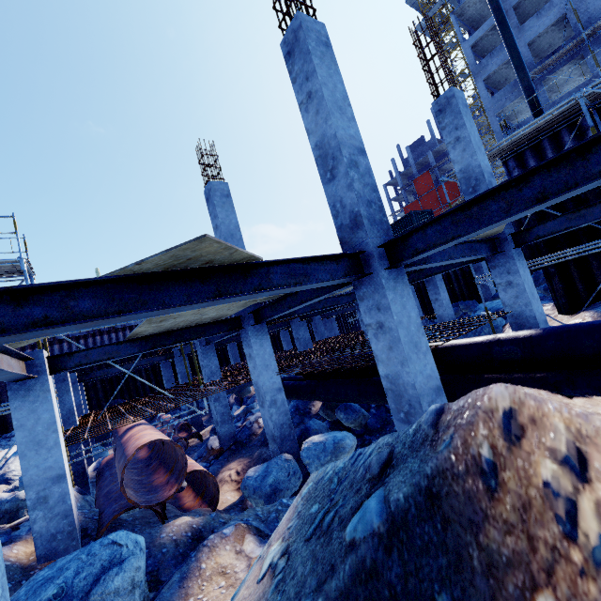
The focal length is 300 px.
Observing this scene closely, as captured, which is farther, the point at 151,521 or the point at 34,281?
the point at 34,281

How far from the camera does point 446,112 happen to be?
8047 millimetres

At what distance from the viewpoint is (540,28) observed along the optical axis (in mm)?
27031

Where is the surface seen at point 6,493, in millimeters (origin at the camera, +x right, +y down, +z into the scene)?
(-11404, 7475, 11641)

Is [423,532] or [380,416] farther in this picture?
[380,416]

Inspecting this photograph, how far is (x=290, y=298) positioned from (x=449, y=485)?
634cm

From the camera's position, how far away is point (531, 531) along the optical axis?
0.59 meters

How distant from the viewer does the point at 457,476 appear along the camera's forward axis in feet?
2.28

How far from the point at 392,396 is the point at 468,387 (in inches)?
84.0

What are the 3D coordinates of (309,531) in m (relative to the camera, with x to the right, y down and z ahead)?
(0.03, 0.82, 1.06)

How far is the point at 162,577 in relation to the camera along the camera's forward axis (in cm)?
460

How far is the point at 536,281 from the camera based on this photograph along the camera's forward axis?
567 inches

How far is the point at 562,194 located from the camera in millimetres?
2801

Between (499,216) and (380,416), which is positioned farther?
(380,416)

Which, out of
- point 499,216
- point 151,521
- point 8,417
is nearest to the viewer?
point 499,216

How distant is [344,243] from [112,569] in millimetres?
5459

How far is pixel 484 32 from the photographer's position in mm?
30422

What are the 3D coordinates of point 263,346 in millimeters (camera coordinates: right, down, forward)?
(-1068, 1338, 8648)

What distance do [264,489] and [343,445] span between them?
2.23 m

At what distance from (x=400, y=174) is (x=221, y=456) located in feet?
229

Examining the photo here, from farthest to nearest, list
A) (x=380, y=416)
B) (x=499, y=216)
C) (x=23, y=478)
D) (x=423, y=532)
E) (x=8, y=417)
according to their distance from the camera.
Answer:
1. (x=8, y=417)
2. (x=380, y=416)
3. (x=23, y=478)
4. (x=499, y=216)
5. (x=423, y=532)

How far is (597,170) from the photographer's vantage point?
270 cm

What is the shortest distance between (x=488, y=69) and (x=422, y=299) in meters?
26.4
